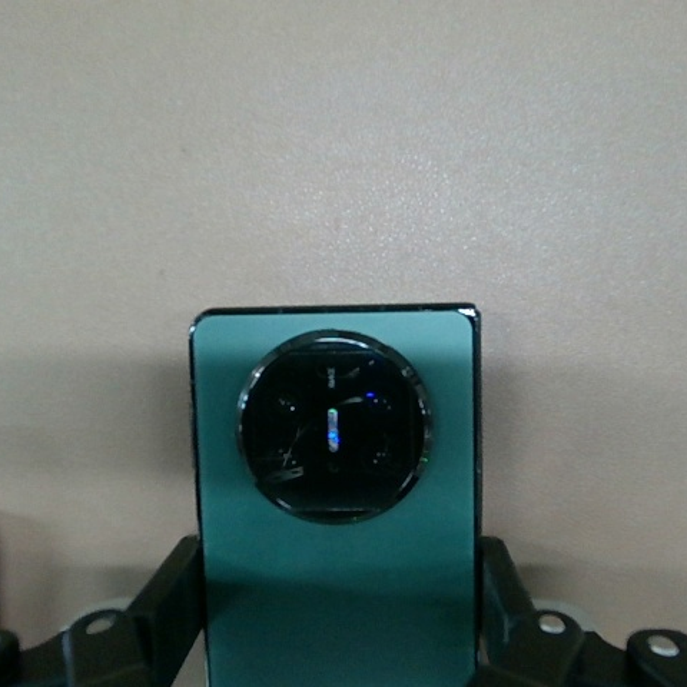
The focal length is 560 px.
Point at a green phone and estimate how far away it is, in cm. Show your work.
Location: (338, 414)
Edges: (198, 495), (478, 495)
Span in pixels = 478 - 198 = 280 px
Real span ≈ 6.6 cm
Distance = focal length * real span / span in pixels = 560 * 6.6 / 280 = 13.2 cm
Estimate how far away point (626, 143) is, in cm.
13.9
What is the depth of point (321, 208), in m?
0.141
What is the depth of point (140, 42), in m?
0.138
